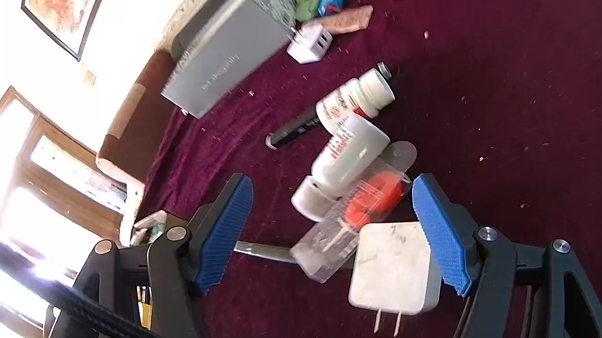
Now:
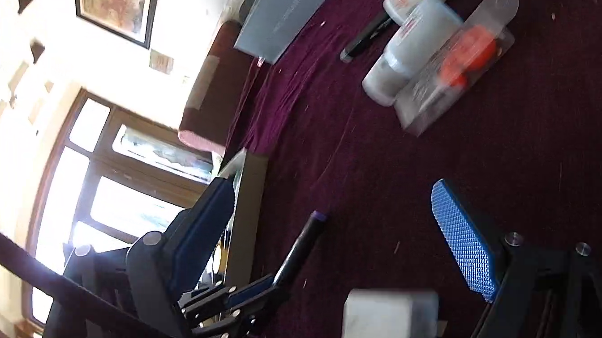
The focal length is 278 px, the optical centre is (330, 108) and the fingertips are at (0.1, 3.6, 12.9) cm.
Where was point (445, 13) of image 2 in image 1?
[374, 135]
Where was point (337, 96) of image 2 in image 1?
[260, 180]
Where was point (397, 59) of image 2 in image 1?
[322, 177]
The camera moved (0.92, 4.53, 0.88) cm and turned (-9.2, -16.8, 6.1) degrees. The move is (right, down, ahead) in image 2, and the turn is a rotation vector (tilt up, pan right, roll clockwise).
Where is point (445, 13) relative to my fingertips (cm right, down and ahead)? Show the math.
In image 1: (374, 135)
Lens distortion: too large to triangulate
Depth ≈ 15.2 cm
Right of the camera ≈ 7.0 cm
Down from the camera ≈ -5.9 cm
Offset = (right, down, depth) - fingertips = (7.0, -5.9, 15.2) - (0.1, 3.6, 12.9) = (6.9, -9.5, 2.3) cm
Between the fingers? no
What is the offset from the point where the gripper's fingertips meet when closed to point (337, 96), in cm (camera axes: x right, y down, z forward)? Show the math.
In image 1: (260, 180)
Lens distortion: too large to triangulate
Depth ≈ 28.5 cm
Right of the camera = (x - centre x) · depth / focal length = (337 - 330) · 28.5 / 278 = 0.7 cm
Down from the camera = (y - centre y) · depth / focal length = (96 - 108) · 28.5 / 278 = -1.2 cm
Offset = (right, down, depth) - fingertips = (0.7, -1.2, 28.5) - (0.1, 3.6, 12.9) = (0.6, -4.8, 15.6) cm
Between the fingers? no
